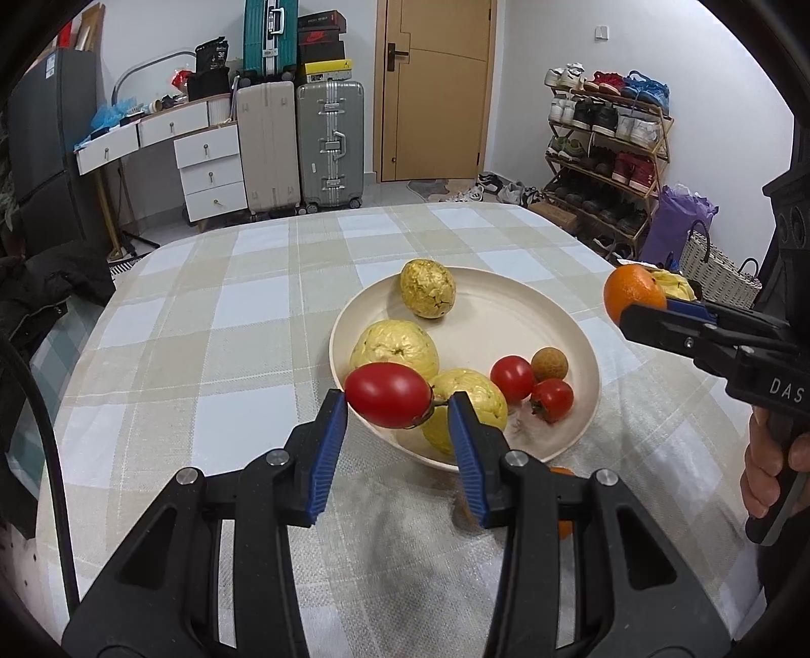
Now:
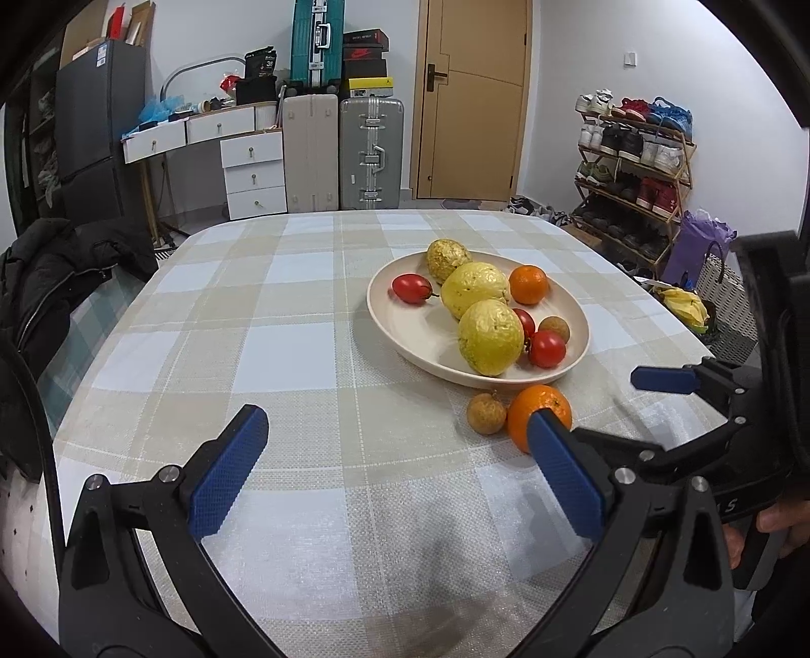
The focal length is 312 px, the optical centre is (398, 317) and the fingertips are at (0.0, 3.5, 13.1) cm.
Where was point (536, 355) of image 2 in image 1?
[543, 409]
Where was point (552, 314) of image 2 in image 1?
[545, 344]
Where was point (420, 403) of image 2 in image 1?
[407, 493]
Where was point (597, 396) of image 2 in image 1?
[607, 447]
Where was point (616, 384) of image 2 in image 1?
[625, 425]
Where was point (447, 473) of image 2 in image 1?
[446, 576]
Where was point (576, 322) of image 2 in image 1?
[576, 348]
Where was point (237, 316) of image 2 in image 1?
[184, 381]
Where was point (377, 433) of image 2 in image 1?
[362, 537]
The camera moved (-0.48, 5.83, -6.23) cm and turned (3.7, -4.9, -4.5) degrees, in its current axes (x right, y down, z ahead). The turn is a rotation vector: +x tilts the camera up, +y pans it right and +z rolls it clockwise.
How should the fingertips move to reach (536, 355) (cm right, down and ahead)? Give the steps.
Same point in image 1: (543, 409)
Lens distortion: too large to triangulate
Estimated depth ≈ 25.2 cm
Right of the camera ≈ 12.1 cm
Down from the camera ≈ 3.3 cm
Offset = (right, down, depth) − fingertips = (12.1, 3.3, 25.2) − (0.0, 3.5, 13.1) = (12.1, -0.2, 12.1) cm
Between the fingers? no
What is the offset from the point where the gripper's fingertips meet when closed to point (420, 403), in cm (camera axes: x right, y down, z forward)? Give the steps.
Same point in image 1: (407, 493)
Lens distortion: too large to triangulate
Estimated depth ≈ 22.7 cm
Right of the camera ≈ 1.7 cm
Down from the camera ≈ 6.5 cm
Offset = (right, down, depth) − fingertips = (1.7, 6.5, 22.7) − (0.0, 3.5, 13.1) = (1.7, 3.0, 9.6) cm
Between the fingers? no
